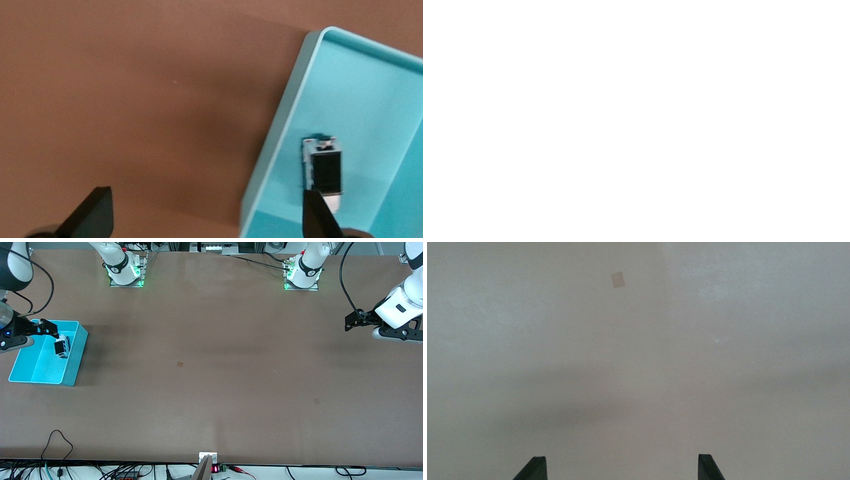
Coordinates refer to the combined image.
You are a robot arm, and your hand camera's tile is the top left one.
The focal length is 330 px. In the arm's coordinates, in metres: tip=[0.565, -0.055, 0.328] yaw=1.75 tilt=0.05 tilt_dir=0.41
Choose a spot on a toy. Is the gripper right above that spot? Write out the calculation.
Toy: at (325, 167)
Going straight down, the gripper lands at: (219, 82)
Gap right in the picture ≈ 0.149 m
Gap up in the picture ≈ -0.114 m
Picture right, in the arm's axes = (cos(yaw), sin(yaw)) = (cos(1.75), sin(1.75)) = (-0.178, 0.984)
Picture up, in the arm's axes = (-sin(yaw), cos(yaw)) = (-0.984, -0.178)
Move = gap right · picture right + gap up · picture up = 0.149 · (-0.178, 0.984) + (-0.114) · (-0.984, -0.178) = (0.086, 0.167) m
Target = tip + move = (0.565, -0.055) + (0.086, 0.167) = (0.651, 0.112) m
Length of the move = √(0.086² + 0.167²) = 0.188 m
Lined up (within 0.02 m)? 0.188 ≥ 0.02, so no
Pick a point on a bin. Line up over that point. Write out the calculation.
Bin: at (356, 78)
Going straight down, the gripper lands at: (219, 82)
Gap right in the picture ≈ 0.205 m
Gap up in the picture ≈ 0.005 m
Picture right, in the arm's axes = (cos(yaw), sin(yaw)) = (cos(1.75), sin(1.75)) = (-0.178, 0.984)
Picture up, in the arm's axes = (-sin(yaw), cos(yaw)) = (-0.984, -0.178)
Move = gap right · picture right + gap up · picture up = 0.205 · (-0.178, 0.984) + 0.005 · (-0.984, -0.178) = (-0.041, 0.201) m
Target = tip + move = (0.565, -0.055) + (-0.041, 0.201) = (0.524, 0.146) m
Length of the move = √((-0.041)² + 0.201²) = 0.205 m
Lined up before moving (within 0.02 m)? 0.205 ≥ 0.02, so no
